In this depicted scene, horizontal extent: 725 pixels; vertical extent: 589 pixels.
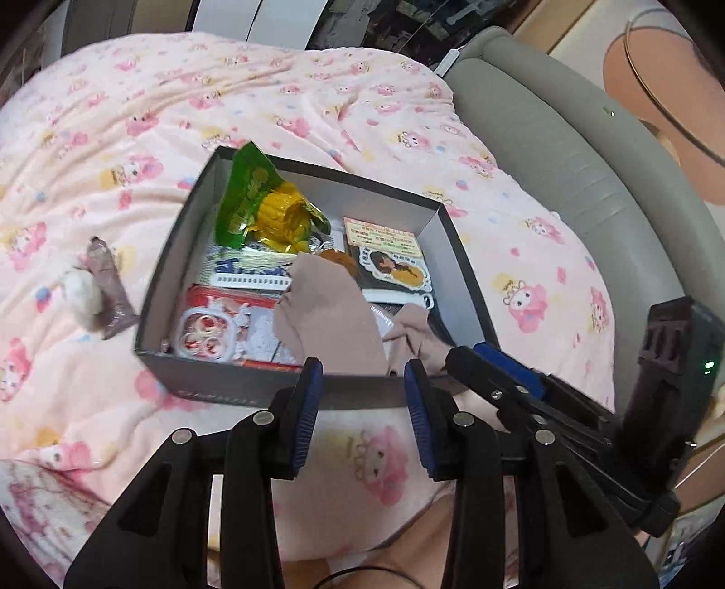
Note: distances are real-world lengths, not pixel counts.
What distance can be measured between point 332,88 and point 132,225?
64.8cm

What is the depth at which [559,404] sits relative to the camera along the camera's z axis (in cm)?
14.0

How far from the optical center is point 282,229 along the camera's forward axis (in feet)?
0.878

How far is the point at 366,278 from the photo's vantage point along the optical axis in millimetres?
305

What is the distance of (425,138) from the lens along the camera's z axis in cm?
56.9

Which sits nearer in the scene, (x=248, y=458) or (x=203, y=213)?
(x=248, y=458)

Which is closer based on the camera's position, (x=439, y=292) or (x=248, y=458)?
(x=248, y=458)

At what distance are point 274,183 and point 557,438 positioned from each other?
309mm

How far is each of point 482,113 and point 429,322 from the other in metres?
0.926

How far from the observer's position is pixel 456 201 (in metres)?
0.476

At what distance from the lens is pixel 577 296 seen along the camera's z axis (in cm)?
36.9

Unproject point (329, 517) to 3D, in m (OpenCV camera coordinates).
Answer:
(-0.027, 0.204, 0.194)

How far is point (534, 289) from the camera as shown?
371 mm

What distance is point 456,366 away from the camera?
0.147 m

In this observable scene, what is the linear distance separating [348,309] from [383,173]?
339mm

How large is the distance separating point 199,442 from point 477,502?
0.081 meters

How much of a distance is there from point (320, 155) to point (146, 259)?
34.3cm

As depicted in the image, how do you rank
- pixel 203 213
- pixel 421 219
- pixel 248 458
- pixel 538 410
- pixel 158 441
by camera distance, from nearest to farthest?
1. pixel 248 458
2. pixel 538 410
3. pixel 158 441
4. pixel 203 213
5. pixel 421 219

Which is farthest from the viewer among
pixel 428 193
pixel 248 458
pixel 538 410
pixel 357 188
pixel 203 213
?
pixel 428 193

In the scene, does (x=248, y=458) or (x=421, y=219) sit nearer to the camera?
(x=248, y=458)

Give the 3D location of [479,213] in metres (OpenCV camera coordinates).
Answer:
(0.221, -0.149, 0.461)

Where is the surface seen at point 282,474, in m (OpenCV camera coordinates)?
(-0.022, 0.052, 0.066)

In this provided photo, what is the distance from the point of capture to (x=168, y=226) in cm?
27.7
